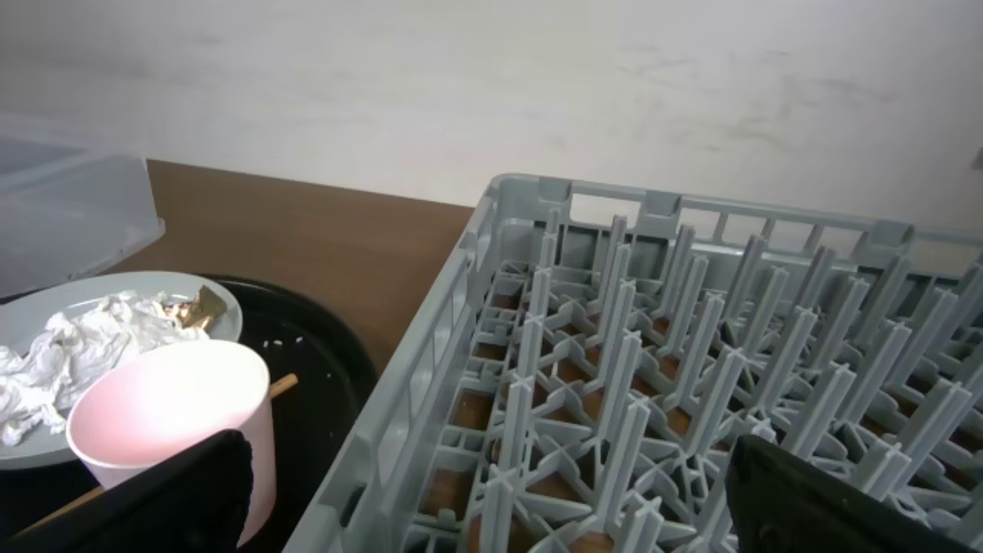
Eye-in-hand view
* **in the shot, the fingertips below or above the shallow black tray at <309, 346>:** Below
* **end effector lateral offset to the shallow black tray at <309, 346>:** Left by 14 cm
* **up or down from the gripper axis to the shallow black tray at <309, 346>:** Down
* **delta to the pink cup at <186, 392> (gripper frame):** Left by 15 cm, down by 9 cm and forward by 13 cm
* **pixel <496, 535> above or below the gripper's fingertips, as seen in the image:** Below
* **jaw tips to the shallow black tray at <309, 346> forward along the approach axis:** 25 cm
